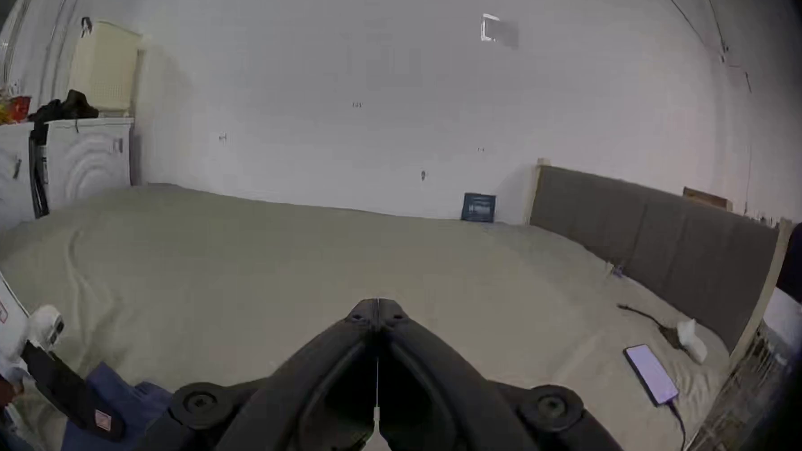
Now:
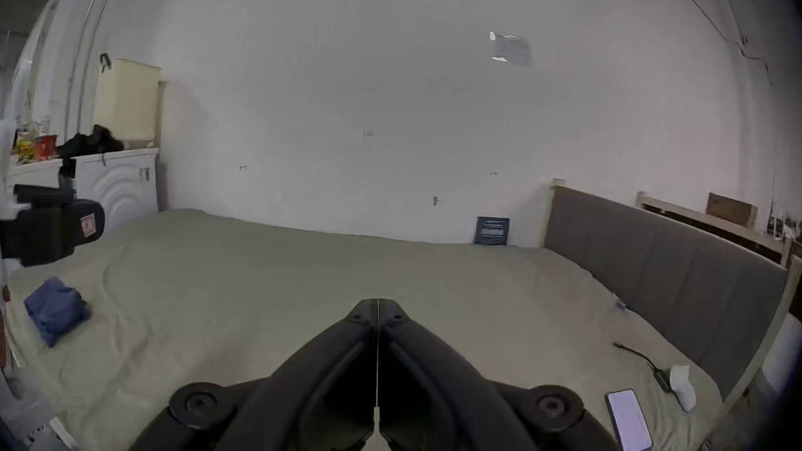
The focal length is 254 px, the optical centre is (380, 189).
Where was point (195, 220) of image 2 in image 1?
[169, 194]
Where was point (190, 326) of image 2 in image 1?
[165, 298]
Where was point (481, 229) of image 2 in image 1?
[468, 205]
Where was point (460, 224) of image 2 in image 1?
[447, 199]
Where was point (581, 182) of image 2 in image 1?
[563, 165]
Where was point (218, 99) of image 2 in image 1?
[200, 67]
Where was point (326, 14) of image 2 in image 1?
out of view
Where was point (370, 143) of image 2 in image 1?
[357, 115]
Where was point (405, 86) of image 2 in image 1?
[395, 59]
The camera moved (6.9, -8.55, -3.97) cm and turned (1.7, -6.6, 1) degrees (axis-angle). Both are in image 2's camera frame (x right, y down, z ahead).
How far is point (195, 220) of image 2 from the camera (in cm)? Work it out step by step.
In image 1: (169, 194)
Lens distortion: too large to triangulate
Estimated depth ≈ 106.0 cm
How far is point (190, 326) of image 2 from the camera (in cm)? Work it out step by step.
In image 1: (165, 298)
Lens distortion: too large to triangulate
Estimated depth ≈ 39.8 cm
